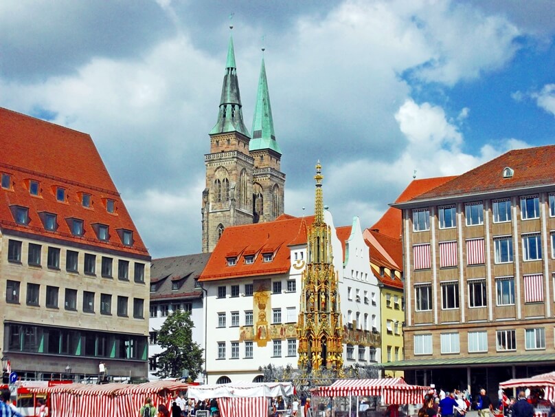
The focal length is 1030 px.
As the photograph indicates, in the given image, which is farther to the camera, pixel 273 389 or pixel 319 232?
pixel 319 232

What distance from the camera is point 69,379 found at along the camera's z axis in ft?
220

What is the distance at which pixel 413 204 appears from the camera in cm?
6900

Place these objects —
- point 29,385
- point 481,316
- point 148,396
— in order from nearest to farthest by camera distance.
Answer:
1. point 148,396
2. point 29,385
3. point 481,316

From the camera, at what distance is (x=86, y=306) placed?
7012 cm

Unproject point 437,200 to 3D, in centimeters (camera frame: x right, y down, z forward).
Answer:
(1054, -52, 6812)

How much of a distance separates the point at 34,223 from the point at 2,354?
900cm

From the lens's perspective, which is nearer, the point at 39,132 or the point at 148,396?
the point at 148,396

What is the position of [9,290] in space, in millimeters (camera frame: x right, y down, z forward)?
(-16842, 5111, 64812)

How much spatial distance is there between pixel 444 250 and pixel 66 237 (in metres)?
25.2

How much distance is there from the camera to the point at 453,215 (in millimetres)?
67875

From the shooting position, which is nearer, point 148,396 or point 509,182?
point 148,396

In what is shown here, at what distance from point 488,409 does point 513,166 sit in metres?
35.4

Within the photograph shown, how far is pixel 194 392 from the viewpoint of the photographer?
4072 centimetres

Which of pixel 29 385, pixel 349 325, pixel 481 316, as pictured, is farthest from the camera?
pixel 349 325

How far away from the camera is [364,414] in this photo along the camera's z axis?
3997cm

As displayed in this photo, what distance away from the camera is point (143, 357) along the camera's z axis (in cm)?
7375

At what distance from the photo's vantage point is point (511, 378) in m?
62.4

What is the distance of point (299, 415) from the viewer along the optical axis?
43312mm

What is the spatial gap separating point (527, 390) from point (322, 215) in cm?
1922

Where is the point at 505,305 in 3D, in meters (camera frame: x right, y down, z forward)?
(14.30, 6.10, 64.81)

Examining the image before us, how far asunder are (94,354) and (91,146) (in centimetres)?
1773

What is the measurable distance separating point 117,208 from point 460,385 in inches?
1102
